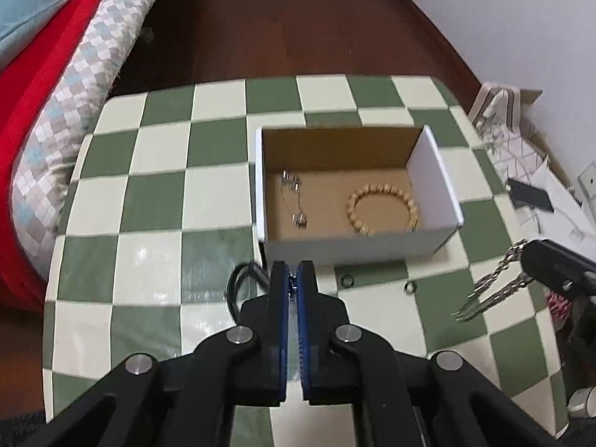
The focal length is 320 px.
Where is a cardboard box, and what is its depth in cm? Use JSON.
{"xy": [334, 162], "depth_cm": 36.6}
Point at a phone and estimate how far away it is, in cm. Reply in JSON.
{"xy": [522, 193], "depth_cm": 65.0}
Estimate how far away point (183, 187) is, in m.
0.36
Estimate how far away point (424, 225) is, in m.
0.34
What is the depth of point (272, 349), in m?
0.07
